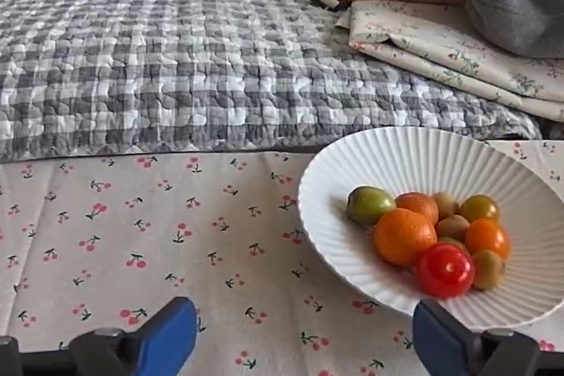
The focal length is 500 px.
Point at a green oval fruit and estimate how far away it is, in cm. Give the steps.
Position in the image: (370, 202)
Edges: (350, 218), (384, 191)
Size in the image = sqrt((384 - 350)**2 + (218 - 191)**2) = 43 px
Physical size ~ 3.1 cm
Depth = focal length * physical size / size in the image = 500 * 3.1 / 43 = 36.0 cm
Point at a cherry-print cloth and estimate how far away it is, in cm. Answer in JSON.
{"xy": [43, 254], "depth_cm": 34.0}
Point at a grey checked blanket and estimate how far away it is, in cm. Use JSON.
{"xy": [92, 57], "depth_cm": 45.4}
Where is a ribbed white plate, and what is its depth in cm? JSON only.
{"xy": [396, 160], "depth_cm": 42.3}
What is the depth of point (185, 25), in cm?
52.2
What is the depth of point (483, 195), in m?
0.379
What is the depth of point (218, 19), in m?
0.551
